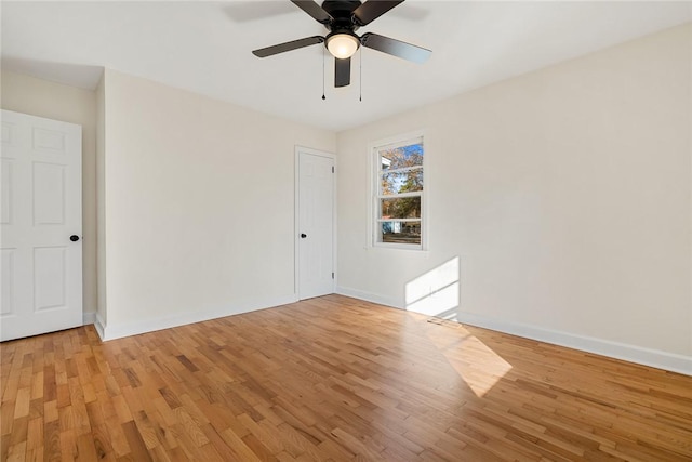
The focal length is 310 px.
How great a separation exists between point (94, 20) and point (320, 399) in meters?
3.24

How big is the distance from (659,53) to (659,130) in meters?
0.62

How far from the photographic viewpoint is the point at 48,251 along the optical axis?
324cm

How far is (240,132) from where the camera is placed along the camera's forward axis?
13.3 ft

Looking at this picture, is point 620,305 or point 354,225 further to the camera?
point 354,225

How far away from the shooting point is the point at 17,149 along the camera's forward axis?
3043 mm

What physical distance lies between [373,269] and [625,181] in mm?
3004

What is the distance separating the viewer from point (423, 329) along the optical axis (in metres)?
3.45

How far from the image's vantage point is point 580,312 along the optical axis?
9.41 ft

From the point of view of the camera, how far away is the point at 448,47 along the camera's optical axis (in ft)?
8.79

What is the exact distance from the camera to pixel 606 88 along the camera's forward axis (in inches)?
107

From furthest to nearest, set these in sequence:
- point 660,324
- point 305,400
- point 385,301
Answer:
point 385,301 → point 660,324 → point 305,400

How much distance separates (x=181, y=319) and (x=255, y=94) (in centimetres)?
275

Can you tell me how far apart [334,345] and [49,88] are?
405cm

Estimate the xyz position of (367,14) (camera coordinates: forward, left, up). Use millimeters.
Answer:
(1999, -136, 1394)

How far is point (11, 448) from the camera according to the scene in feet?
5.19

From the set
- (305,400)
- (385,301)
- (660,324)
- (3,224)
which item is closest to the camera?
(305,400)

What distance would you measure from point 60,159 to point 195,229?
1507mm

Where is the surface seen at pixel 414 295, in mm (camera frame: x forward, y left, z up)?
(4141, -917, -866)

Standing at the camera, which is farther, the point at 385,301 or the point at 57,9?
the point at 385,301

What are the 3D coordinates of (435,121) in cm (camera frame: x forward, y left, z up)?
(390, -112, 138)

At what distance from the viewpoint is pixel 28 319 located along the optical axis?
313 centimetres

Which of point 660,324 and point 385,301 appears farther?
point 385,301
